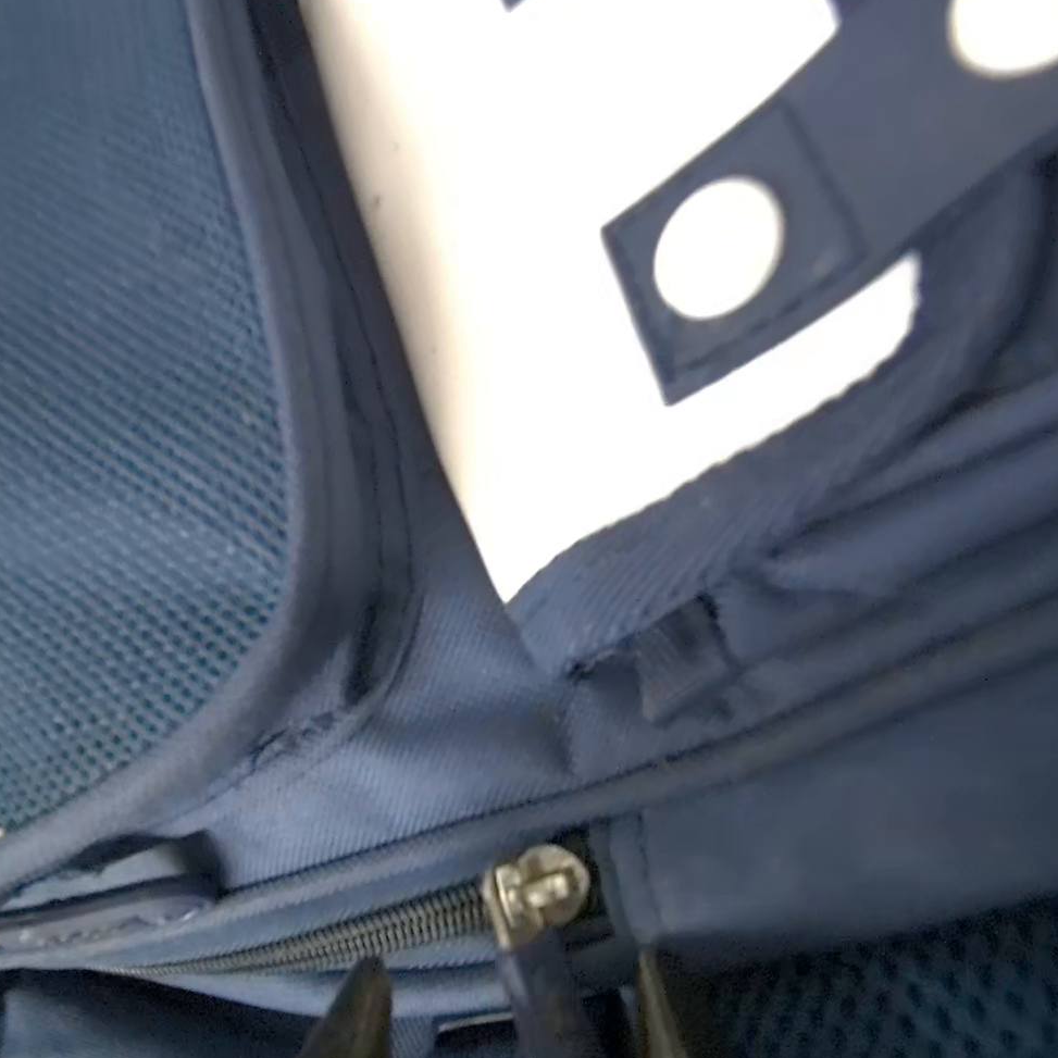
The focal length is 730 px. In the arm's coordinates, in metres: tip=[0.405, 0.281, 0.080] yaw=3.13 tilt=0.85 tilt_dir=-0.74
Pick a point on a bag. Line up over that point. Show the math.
Bag: at (915, 489)
Going straight down, the gripper lands at: (518, 990)
Gap right in the picture: about 0.047 m
Gap up in the picture: about 0.056 m
Picture right, in the arm's axes = (cos(yaw), sin(yaw)) = (cos(3.13), sin(3.13)) = (-1.000, 0.012)
Picture up, in the arm's axes = (-sin(yaw), cos(yaw)) = (-0.012, -1.000)
Move = gap right * picture right + gap up * picture up = 0.047 * (-1.000, 0.012) + 0.056 * (-0.012, -1.000) = (-0.048, -0.055) m
Target = tip + move = (0.405, 0.281) + (-0.048, -0.055) = (0.357, 0.226) m
Distance to move = sqrt((-0.048)^2 + (-0.055)^2) = 0.073 m
Lined up before moving (within 0.02 m)? 0.073 >= 0.02, so no
